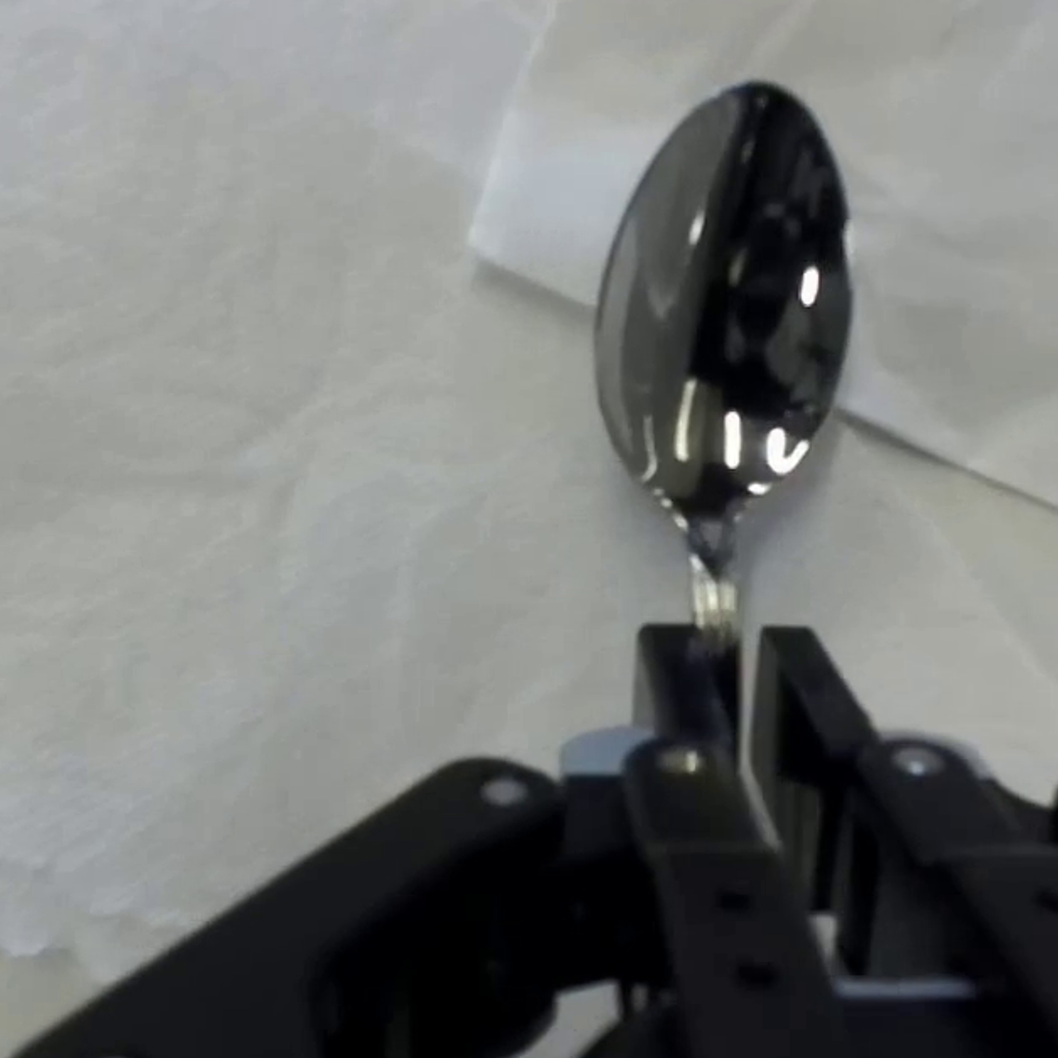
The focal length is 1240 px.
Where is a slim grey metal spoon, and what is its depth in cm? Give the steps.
Pixel: (721, 316)
Edge pixels: (695, 569), (749, 83)
Size in the image = √((749 − 695)² + (569 − 83)²) = 489 px
Physical size ≈ 6.4 cm
Distance from the camera = focal length × physical size ÷ size in the image = 1240 × 6.4 ÷ 489 = 16.2 cm
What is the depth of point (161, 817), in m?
0.17
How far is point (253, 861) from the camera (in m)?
0.18
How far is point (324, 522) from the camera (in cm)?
17.0
